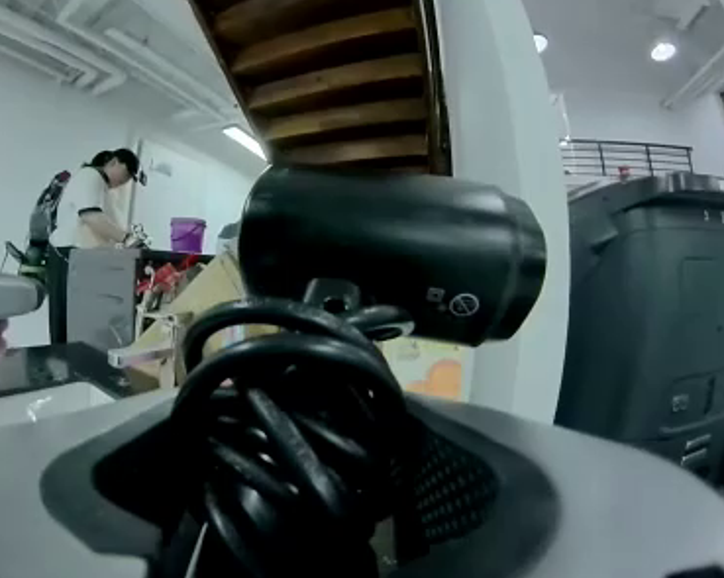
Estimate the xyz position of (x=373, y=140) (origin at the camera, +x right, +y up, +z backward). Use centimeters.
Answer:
(11.3, 105.4, -196.1)

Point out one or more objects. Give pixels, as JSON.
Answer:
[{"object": "dryer", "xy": [389, 251]}]

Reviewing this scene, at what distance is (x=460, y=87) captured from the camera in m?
1.204

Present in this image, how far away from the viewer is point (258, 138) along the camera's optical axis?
1.900 meters

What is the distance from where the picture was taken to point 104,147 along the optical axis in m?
1.712

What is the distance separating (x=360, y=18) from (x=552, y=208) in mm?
1508

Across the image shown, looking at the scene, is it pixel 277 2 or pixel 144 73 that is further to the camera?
pixel 144 73

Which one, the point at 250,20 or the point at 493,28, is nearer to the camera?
the point at 493,28

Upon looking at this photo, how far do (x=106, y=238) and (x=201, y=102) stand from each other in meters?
1.760

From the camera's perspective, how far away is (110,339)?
751 mm

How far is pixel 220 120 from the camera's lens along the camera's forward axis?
2470 millimetres

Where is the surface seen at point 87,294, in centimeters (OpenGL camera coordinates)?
(-96.9, -5.3, -78.1)

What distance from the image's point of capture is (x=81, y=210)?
39.13 inches

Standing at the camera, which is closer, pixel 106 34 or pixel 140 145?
pixel 106 34

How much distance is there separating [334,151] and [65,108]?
221.1 centimetres

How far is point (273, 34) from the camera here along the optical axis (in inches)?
51.67

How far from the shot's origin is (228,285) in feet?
1.387

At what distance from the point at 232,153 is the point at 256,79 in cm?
203.6
